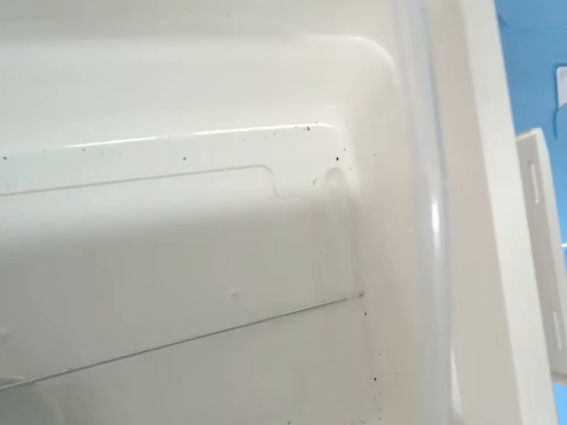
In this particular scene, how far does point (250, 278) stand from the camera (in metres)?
0.329

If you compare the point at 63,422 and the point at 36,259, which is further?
the point at 36,259

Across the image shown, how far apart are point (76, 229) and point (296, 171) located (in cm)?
12.0

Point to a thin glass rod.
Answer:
(105, 361)

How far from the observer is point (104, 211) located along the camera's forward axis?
332 mm

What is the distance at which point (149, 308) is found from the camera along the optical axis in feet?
1.076

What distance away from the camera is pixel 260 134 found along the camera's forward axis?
0.333 metres

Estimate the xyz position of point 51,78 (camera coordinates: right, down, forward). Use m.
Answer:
(-0.092, -0.053, 0.262)

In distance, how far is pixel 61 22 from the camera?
0.211m

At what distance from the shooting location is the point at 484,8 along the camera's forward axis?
170mm

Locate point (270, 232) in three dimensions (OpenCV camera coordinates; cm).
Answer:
(-0.5, 1.1, 33.1)

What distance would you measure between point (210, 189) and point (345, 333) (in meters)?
0.112

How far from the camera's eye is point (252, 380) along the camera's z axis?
325mm

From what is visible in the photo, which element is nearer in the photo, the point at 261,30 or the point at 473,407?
the point at 473,407

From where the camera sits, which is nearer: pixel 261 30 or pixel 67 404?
pixel 261 30

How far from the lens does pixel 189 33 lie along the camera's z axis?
22.3cm

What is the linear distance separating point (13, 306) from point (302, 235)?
0.151m

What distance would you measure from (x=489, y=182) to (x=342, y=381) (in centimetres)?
19.3

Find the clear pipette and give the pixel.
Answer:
(400, 13)
